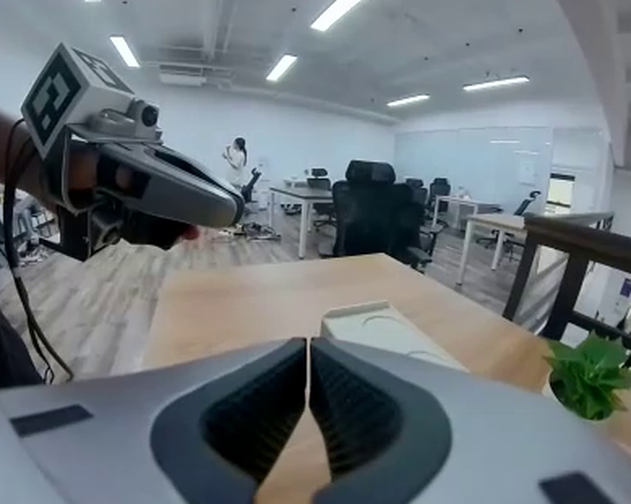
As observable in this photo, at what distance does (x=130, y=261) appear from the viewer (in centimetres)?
244.9

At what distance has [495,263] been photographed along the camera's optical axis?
3037 millimetres

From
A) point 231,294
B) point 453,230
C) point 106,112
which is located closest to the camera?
point 106,112

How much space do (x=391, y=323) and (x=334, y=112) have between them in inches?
244.92

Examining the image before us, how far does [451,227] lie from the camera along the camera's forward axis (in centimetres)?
528.7

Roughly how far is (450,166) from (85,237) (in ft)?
21.16

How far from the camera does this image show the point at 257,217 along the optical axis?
4794 millimetres

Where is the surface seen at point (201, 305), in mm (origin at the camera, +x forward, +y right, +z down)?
(571, -276, 137)

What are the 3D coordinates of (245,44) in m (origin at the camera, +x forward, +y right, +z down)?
(3.569, -1.340, -3.941)

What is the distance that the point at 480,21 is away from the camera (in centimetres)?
239.2

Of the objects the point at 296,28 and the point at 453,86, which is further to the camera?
the point at 453,86

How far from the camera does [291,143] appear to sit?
208.40 inches

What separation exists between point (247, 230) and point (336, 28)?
3.82 meters

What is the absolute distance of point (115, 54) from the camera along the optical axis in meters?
2.83

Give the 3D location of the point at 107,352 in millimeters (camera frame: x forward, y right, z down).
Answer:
(1237, -1291, 684)

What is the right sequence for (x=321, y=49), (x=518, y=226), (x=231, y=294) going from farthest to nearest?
(x=321, y=49) > (x=518, y=226) > (x=231, y=294)

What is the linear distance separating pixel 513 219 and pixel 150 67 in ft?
21.88

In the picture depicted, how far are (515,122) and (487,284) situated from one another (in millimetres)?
3775

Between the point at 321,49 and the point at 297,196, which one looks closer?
the point at 297,196

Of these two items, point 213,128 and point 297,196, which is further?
point 213,128

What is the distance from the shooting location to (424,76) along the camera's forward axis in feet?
14.95

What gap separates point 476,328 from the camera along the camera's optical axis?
0.55 meters

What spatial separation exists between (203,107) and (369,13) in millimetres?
3812
